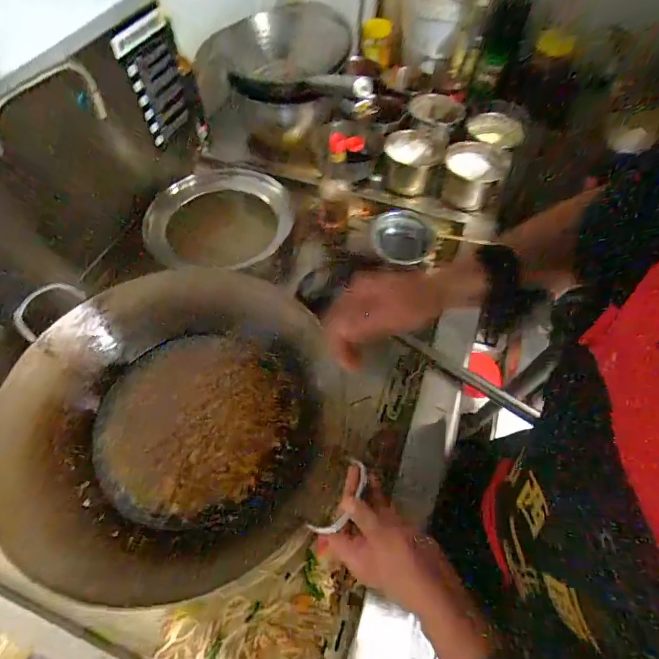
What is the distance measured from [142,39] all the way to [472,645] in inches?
39.77

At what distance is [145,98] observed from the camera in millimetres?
809

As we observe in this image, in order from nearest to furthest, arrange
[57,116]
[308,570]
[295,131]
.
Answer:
[308,570], [57,116], [295,131]

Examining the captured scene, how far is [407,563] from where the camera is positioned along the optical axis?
390mm

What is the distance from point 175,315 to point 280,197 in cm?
39.5

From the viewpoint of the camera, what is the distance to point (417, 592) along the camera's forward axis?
37.0 centimetres

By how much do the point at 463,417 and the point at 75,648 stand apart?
58.9 centimetres

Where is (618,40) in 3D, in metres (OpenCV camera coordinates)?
(0.549, -0.548, 0.760)

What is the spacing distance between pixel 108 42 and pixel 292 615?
961 mm

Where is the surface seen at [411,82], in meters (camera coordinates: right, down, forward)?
(0.211, -0.634, 1.026)

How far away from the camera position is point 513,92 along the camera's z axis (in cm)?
97.7

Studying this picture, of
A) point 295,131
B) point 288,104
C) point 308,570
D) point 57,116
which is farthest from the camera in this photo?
point 295,131

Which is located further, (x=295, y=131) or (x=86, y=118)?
(x=295, y=131)

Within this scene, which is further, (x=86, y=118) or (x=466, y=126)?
(x=466, y=126)

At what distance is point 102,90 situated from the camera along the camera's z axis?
0.716 meters

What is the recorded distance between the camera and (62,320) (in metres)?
0.587

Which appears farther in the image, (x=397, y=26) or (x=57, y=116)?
(x=397, y=26)

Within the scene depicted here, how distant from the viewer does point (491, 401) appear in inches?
24.47

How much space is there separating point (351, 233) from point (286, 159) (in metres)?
0.354

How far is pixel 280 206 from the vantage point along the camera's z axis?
2.993 feet

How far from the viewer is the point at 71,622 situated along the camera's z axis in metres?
0.511

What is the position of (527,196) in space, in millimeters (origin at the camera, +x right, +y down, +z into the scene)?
(418, -280, 847)

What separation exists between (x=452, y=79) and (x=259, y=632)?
111.5 cm
